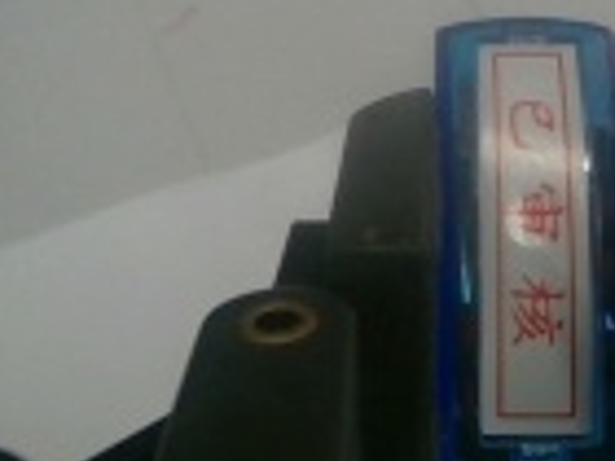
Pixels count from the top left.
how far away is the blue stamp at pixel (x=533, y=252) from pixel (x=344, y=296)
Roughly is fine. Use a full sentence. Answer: distance from pixel (x=344, y=296) to the blue stamp at pixel (x=533, y=252) is roughly 2cm
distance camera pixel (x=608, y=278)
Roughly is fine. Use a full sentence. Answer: The range from the camera to pixel (x=608, y=278) is 8cm.
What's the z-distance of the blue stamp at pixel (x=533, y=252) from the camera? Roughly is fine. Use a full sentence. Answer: From where the picture was taken, the blue stamp at pixel (x=533, y=252) is about 8cm away.
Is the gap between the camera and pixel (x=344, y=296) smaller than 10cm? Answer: yes
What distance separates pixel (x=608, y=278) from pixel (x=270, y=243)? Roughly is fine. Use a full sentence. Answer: The distance of pixel (x=608, y=278) from pixel (x=270, y=243) is about 18cm.
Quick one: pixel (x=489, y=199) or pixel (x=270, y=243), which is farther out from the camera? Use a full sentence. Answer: Depth comparison of pixel (x=270, y=243) and pixel (x=489, y=199): the farther is pixel (x=270, y=243).
